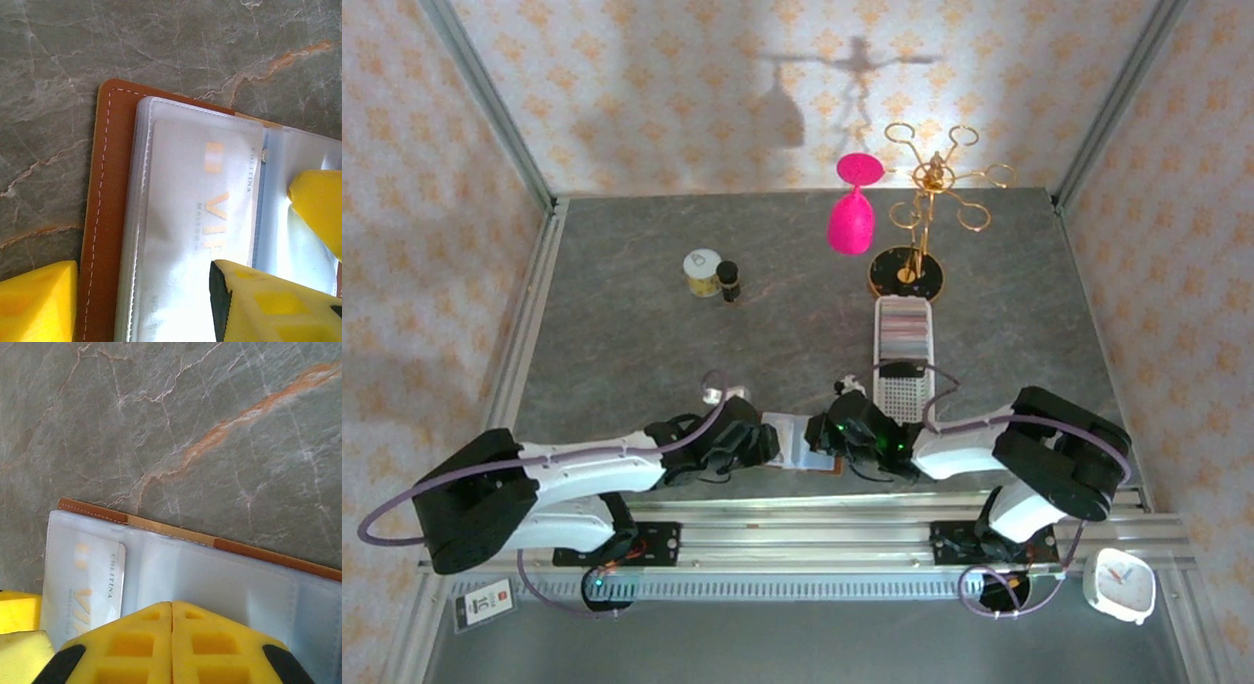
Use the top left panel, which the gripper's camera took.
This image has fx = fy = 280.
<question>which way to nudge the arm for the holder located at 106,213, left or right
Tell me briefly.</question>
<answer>For the holder located at 106,213, it's left.</answer>
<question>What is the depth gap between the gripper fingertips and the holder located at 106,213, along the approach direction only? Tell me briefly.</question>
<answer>Still 0.4 inches.</answer>
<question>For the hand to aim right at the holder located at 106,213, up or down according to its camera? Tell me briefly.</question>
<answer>Go up.</answer>
